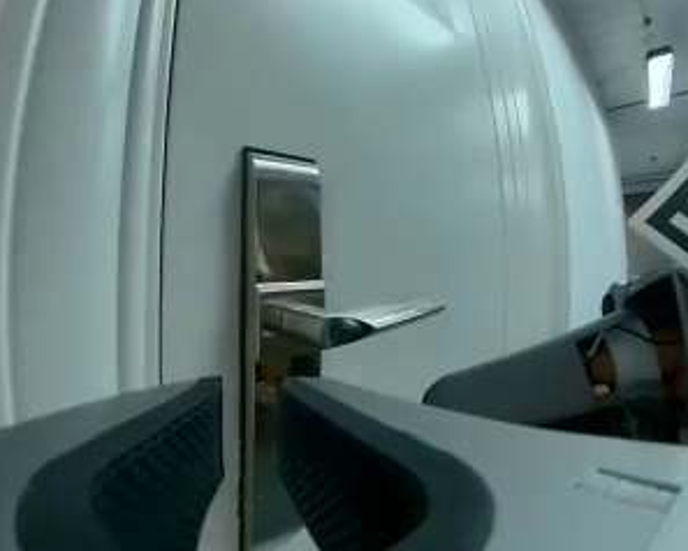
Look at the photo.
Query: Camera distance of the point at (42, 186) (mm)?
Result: About 127 millimetres.
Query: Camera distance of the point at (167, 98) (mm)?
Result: About 187 millimetres.
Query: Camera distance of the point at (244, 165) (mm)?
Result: About 232 millimetres.
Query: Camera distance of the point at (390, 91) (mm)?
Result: About 357 millimetres.
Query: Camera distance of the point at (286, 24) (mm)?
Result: About 253 millimetres.
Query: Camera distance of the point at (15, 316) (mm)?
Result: About 123 millimetres.
